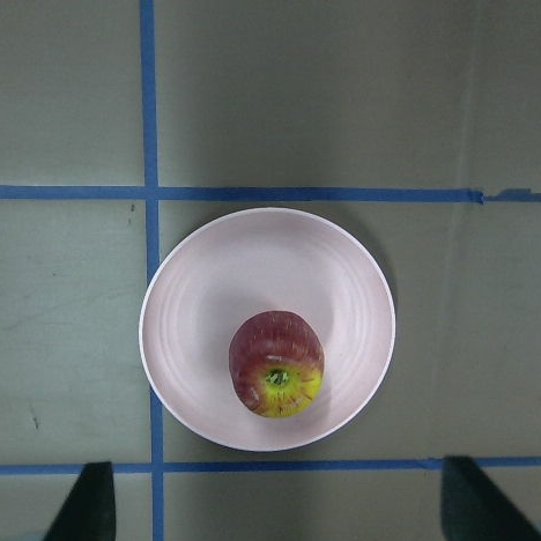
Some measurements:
Best lateral move for the gripper to line up with the apple: right.
The way the apple must go, vertically in the frame, to land at the pink plate at (256, 260) is up.
